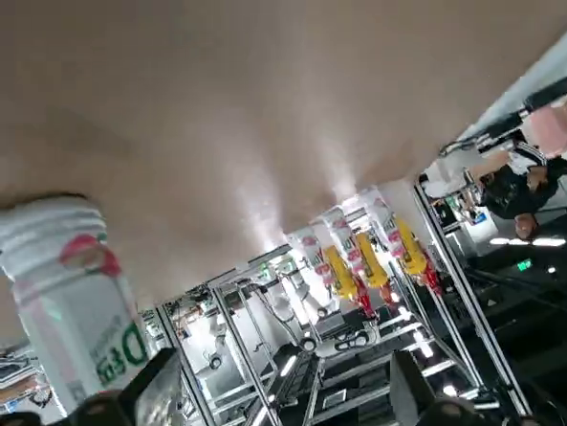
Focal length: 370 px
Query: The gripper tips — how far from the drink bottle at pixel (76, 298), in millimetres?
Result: 152 mm
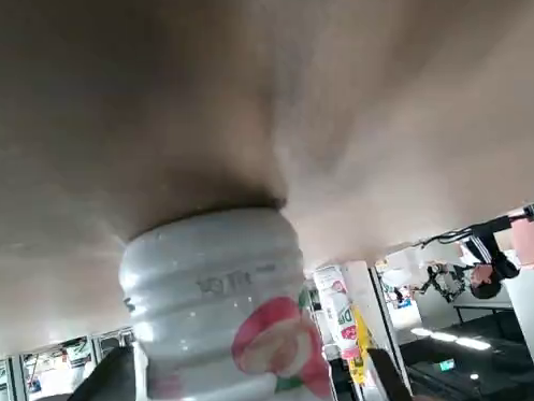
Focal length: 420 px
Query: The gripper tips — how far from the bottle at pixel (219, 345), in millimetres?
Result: 41 mm
